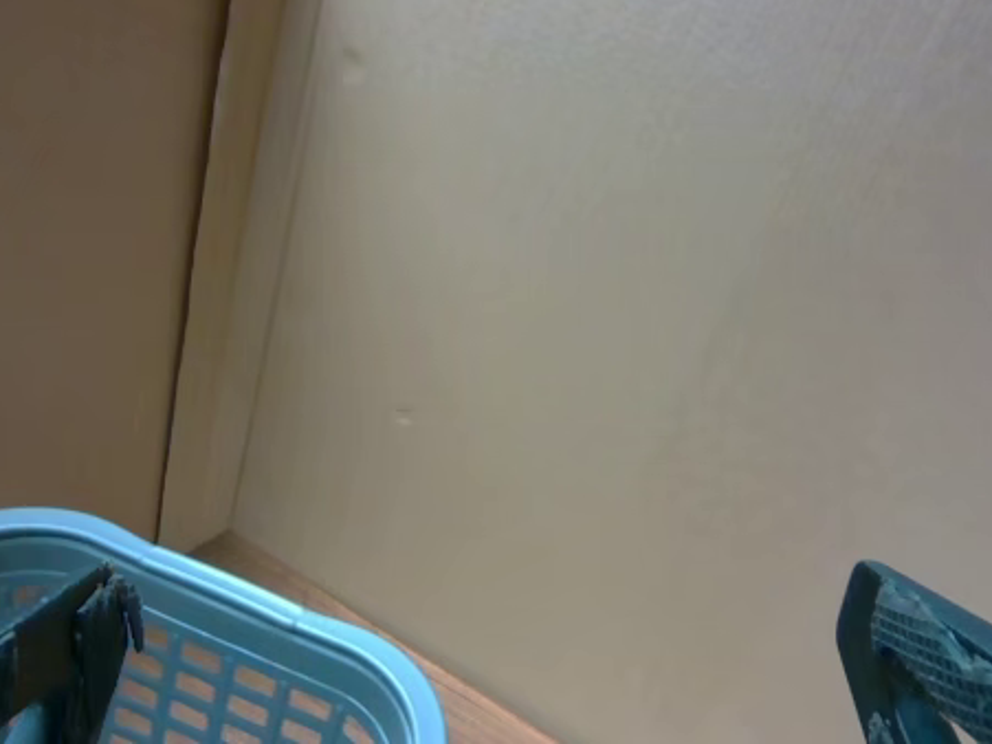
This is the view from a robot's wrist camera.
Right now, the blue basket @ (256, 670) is 0.37 meters from the gripper tips.
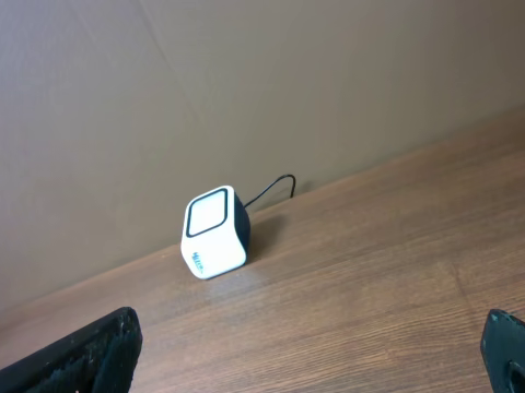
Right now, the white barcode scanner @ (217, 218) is 0.45 meters from the gripper tips.
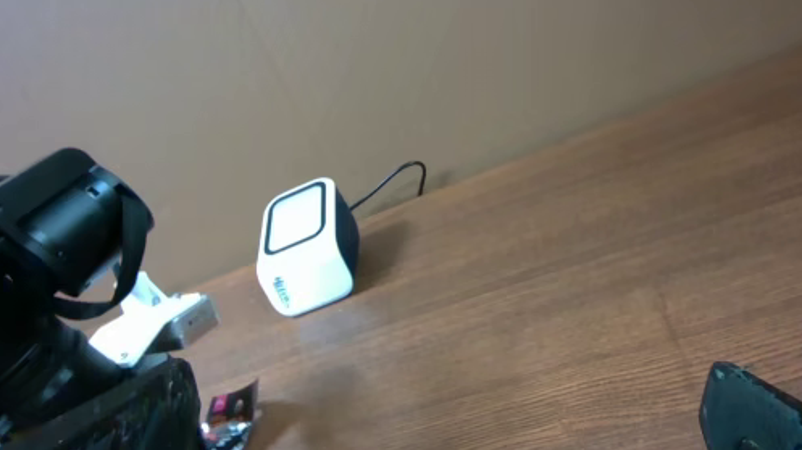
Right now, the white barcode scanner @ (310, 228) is 0.45 meters from the gripper tips.
